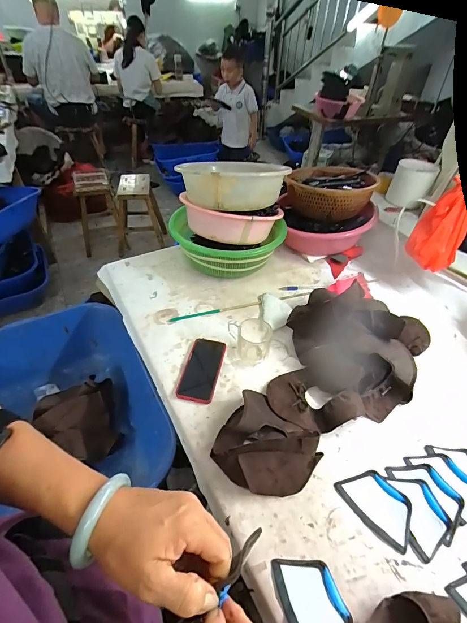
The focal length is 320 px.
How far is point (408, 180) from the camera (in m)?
1.07
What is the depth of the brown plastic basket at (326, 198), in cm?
102.1
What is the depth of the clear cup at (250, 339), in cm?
73.1
